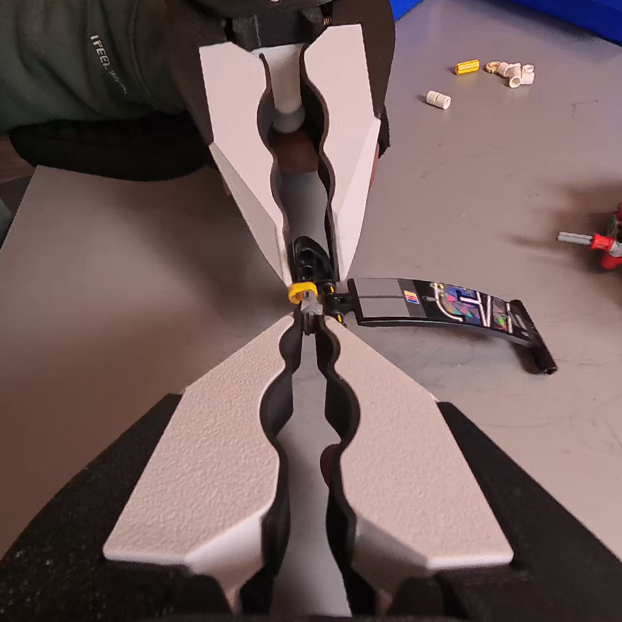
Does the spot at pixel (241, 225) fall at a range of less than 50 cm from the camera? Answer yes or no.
Yes

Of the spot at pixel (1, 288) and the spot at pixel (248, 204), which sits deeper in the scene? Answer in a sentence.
The more distant is the spot at pixel (1, 288).

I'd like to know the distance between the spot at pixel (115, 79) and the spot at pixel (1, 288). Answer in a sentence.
My estimate is 15.2 cm.

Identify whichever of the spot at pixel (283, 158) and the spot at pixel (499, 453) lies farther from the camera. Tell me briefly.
The spot at pixel (283, 158).

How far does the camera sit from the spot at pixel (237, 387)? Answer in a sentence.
The depth is 9.7 cm.

